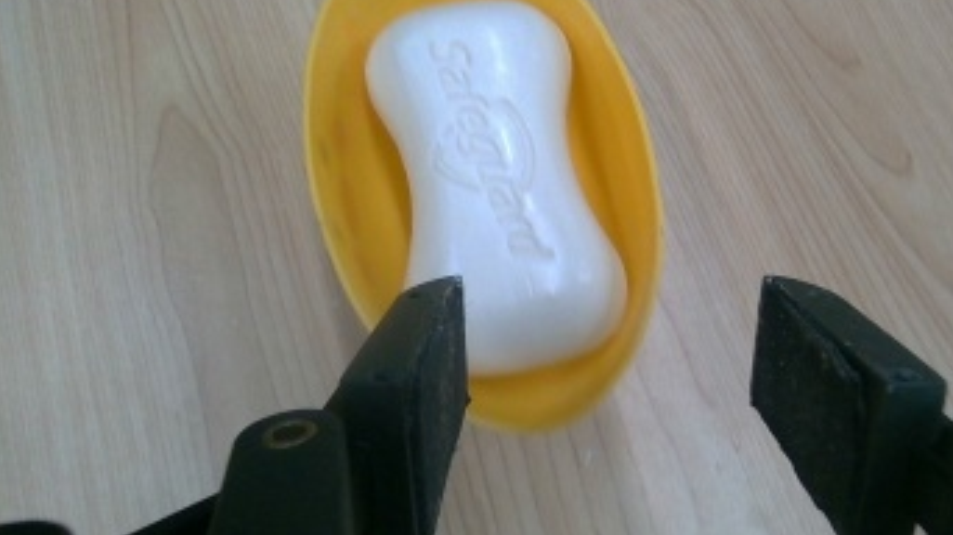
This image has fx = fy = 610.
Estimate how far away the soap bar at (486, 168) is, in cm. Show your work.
Real size ≈ 8.6 cm
Edge pixels: (446, 6), (536, 366)
Size in pixels = sqrt((536 - 446)^2 + (366 - 6)^2) = 371 px
Distance = focal length * real size / size in pixels = 610 * 8.6 / 371 = 14.1 cm
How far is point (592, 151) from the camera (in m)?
0.146
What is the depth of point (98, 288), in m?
0.176
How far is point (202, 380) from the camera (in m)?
0.171
